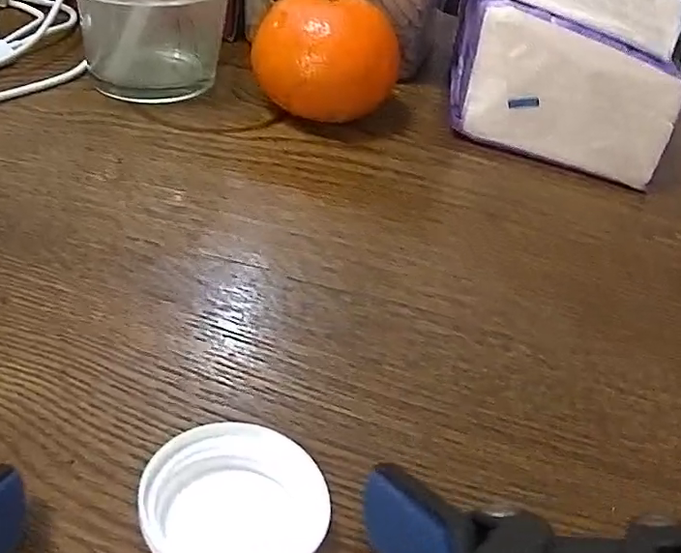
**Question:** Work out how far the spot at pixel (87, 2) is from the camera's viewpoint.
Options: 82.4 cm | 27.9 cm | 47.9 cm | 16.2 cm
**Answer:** 27.9 cm

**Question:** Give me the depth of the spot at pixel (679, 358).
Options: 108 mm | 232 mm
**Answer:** 232 mm

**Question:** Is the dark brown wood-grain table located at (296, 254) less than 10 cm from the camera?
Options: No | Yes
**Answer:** No

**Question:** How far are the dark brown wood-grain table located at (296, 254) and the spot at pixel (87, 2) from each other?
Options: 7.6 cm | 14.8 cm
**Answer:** 14.8 cm

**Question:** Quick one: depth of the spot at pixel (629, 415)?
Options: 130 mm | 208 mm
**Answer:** 208 mm

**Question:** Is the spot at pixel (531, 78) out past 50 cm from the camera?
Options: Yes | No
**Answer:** No

